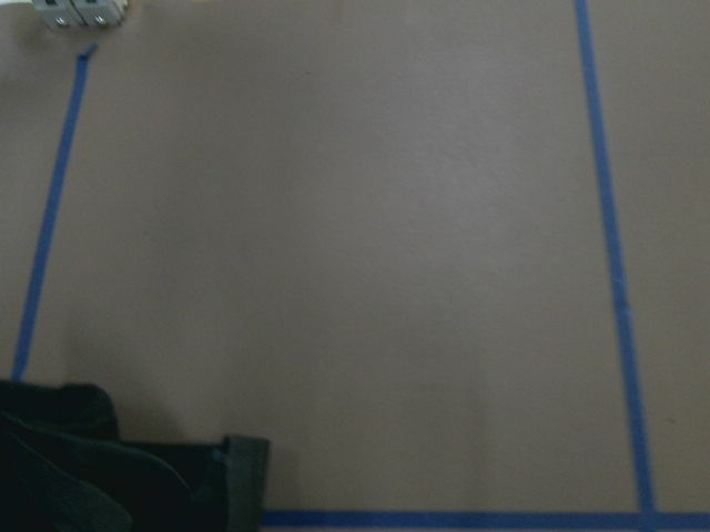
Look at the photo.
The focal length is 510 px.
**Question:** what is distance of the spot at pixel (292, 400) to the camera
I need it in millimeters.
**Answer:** ~326 millimeters.

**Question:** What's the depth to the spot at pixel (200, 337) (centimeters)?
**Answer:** ~34.1 centimeters.

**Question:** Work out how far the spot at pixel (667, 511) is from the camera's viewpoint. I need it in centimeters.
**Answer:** ~29.5 centimeters.

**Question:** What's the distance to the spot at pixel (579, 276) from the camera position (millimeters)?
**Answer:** ~341 millimeters.

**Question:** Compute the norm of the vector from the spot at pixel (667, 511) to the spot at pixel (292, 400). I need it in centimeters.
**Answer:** ~23.0 centimeters.

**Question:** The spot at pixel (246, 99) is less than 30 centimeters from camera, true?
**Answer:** No.

